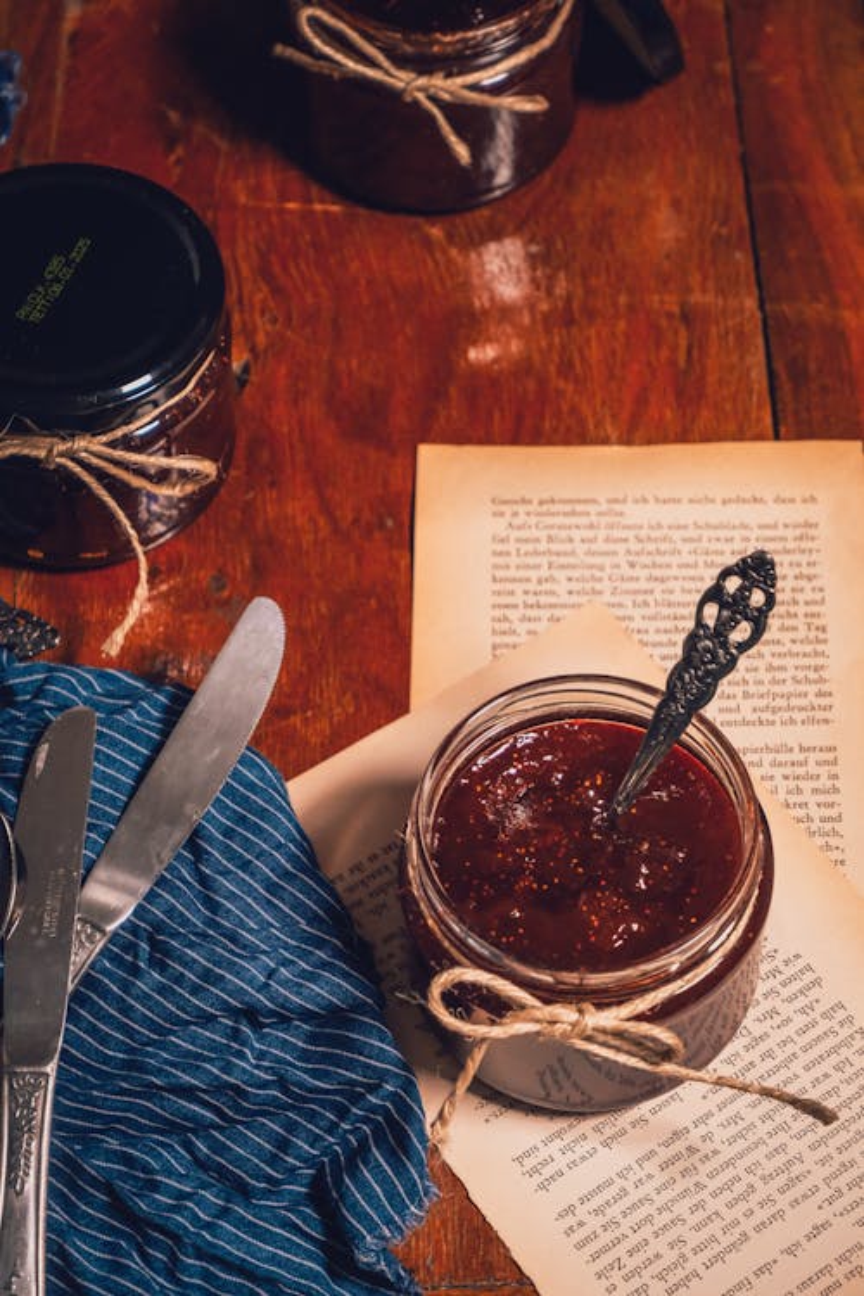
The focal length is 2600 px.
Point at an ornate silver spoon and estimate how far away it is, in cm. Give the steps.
Position in the image: (705, 660)
Endpoints: (612, 819), (768, 553)
Apparent size = √((768 − 612)² + (819 − 553)²) = 308 px
Real size ≈ 6.4 cm
Distance from the camera = focal length × real size / apparent size = 2600 × 6.4 / 308 = 54.0 cm
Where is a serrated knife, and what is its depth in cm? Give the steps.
Position in the image: (182, 780)
Endpoints: (0, 1293), (275, 603)
Apparent size = √((275 − 0)² + (1293 − 603)²) = 743 px
Real size ≈ 17.3 cm
Distance from the camera = focal length × real size / apparent size = 2600 × 17.3 / 743 = 60.5 cm
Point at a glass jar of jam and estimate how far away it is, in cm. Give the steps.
Position in the image: (586, 880)
Endpoints: (524, 686), (655, 1091)
Apparent size = √((655 − 524)² + (1091 − 686)²) = 426 px
Real size ≈ 9.2 cm
Distance from the camera = focal length × real size / apparent size = 2600 × 9.2 / 426 = 56.2 cm
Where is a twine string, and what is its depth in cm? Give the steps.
Position in the image: (586, 1034)
Endpoints: (434, 1016), (835, 1113)
Apparent size = √((835 − 434)² + (1113 − 1016)²) = 413 px
Real size ≈ 8.6 cm
Distance from the camera = focal length × real size / apparent size = 2600 × 8.6 / 413 = 54.1 cm
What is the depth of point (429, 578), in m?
0.662
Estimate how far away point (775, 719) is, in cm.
63.9
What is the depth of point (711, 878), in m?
0.558
